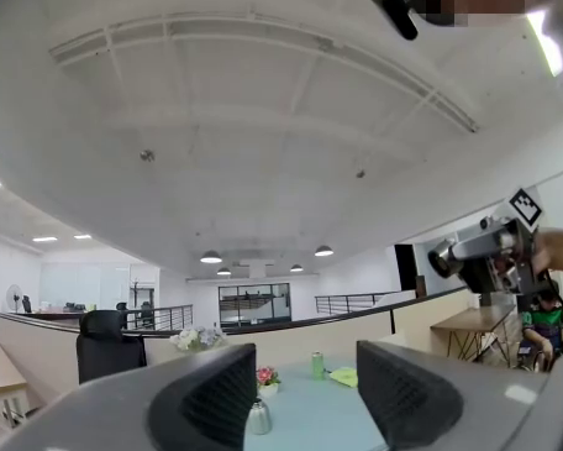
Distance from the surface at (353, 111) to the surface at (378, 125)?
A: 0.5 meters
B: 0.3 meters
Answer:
A
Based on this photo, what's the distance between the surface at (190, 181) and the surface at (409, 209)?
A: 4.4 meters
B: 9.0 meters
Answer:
A
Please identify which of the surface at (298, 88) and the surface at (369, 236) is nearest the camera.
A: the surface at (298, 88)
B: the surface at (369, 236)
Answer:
A
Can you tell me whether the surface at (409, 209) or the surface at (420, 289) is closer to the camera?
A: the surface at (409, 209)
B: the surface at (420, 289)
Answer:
B
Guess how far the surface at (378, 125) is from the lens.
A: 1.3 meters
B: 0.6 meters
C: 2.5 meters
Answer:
C
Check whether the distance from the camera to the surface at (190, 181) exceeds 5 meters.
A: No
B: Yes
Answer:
A
